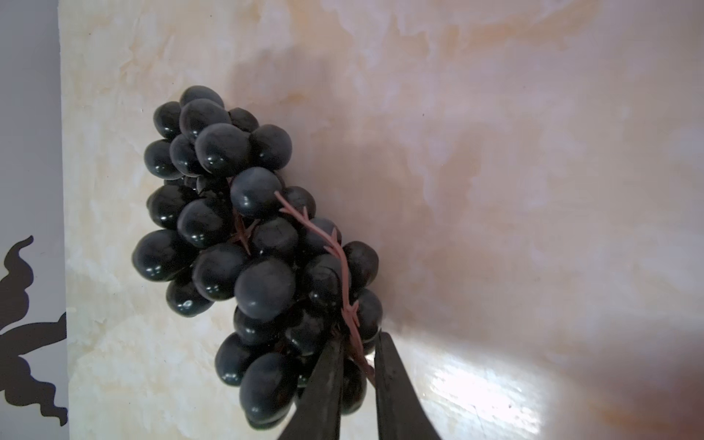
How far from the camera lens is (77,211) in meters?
0.246

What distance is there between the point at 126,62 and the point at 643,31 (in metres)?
0.299

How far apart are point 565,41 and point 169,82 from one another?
222mm

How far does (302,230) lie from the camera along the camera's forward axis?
9.8 cm

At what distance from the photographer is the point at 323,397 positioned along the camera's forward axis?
6.5cm

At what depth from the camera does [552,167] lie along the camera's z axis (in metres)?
0.086

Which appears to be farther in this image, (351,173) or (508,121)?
(351,173)

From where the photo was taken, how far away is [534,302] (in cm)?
9.1

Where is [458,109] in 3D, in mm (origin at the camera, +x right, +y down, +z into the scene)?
(41, -38, 97)

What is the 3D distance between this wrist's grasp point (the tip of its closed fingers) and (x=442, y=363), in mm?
41

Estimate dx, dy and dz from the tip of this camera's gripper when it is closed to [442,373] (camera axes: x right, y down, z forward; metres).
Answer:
(0.038, 0.016, 0.012)

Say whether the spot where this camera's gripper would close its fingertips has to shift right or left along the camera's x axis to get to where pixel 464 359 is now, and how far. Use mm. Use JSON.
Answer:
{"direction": "right", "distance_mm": 46}

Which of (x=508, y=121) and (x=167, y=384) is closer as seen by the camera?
(x=508, y=121)

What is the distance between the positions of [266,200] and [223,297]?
0.036 metres

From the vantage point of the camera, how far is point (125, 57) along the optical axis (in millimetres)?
193

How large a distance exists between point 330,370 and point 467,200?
0.076m

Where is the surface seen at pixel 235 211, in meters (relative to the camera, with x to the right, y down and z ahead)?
(-0.048, 0.000, 0.100)

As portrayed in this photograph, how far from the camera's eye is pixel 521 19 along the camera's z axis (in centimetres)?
8.7

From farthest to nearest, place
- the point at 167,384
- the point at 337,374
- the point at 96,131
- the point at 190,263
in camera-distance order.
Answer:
the point at 96,131 → the point at 167,384 → the point at 190,263 → the point at 337,374

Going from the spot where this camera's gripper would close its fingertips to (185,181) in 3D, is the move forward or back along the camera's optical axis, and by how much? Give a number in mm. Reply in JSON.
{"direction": "forward", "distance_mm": 19}

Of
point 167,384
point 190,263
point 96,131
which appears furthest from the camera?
point 96,131

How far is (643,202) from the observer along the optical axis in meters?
0.077

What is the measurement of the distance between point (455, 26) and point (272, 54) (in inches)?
3.64

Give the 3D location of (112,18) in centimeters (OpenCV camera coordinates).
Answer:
(-19.5, -14.5, 19.7)

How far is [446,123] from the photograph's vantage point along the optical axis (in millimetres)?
100

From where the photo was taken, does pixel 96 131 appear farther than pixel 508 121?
Yes

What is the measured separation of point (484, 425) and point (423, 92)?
0.131m
